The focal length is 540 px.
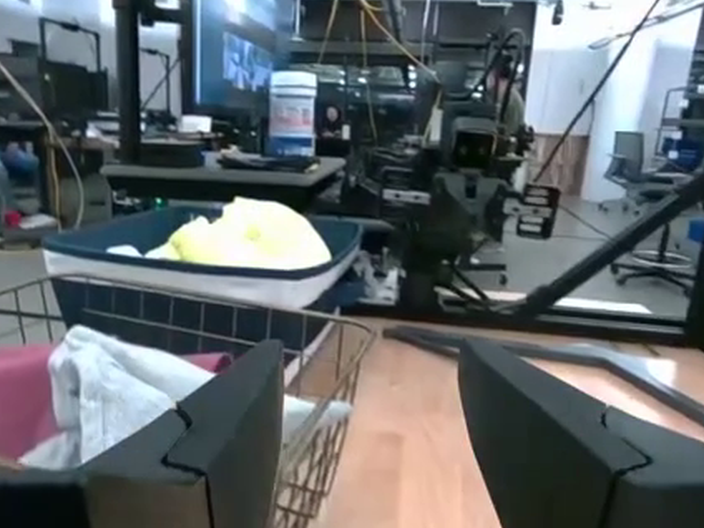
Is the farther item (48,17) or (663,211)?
(48,17)

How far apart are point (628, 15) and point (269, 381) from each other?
628.9cm

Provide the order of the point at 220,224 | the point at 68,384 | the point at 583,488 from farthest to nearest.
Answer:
the point at 220,224 → the point at 68,384 → the point at 583,488

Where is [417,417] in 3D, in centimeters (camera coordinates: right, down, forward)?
(5.8, 14.0, 49.3)

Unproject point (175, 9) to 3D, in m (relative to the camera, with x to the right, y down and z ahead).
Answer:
(-0.402, -0.577, 1.188)

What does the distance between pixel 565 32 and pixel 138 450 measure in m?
6.122

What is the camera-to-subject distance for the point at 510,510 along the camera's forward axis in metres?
0.085

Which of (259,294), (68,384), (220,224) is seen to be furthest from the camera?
(220,224)

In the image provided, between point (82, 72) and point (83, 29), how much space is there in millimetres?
601

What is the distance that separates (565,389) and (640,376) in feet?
1.931

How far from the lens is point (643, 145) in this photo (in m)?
5.475

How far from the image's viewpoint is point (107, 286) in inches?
19.00

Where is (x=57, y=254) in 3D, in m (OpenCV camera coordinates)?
(-0.280, -0.009, 0.491)

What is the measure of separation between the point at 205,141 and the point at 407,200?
762 mm

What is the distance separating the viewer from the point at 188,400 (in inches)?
2.99

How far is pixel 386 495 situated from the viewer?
38.5cm

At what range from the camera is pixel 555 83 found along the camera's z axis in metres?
5.488

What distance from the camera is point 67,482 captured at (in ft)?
0.112

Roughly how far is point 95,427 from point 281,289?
0.241 metres

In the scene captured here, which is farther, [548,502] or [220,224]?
[220,224]

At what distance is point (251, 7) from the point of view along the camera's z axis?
3.964 ft

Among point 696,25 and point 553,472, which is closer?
point 553,472

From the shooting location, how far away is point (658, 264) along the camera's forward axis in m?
4.047
